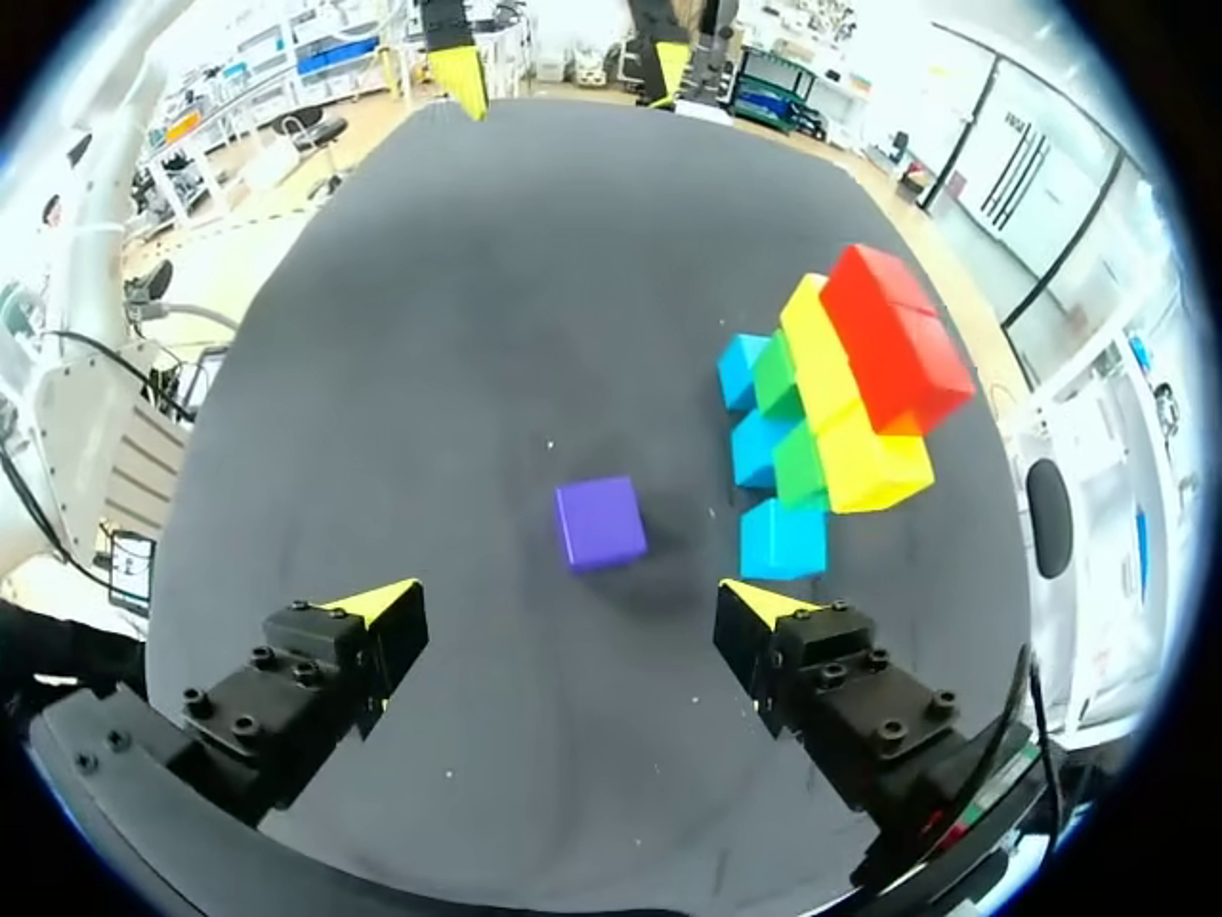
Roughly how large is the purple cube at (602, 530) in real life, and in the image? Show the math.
Actual span ~ 3.2 cm
Edge pixels: (594, 481), (608, 566)
Span in pixels = sqrt((608 - 594)**2 + (566 - 481)**2) = 86 px
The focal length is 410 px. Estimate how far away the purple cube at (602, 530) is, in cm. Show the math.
Distance = focal length * actual span / span in pixels = 410 * 3.2 / 86 = 15.3 cm
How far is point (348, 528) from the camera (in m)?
0.16
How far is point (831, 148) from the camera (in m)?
2.54
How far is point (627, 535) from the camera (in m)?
0.14
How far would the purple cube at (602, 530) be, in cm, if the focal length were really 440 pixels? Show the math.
Distance = focal length * actual span / span in pixels = 440 * 3.2 / 86 = 16.4 cm
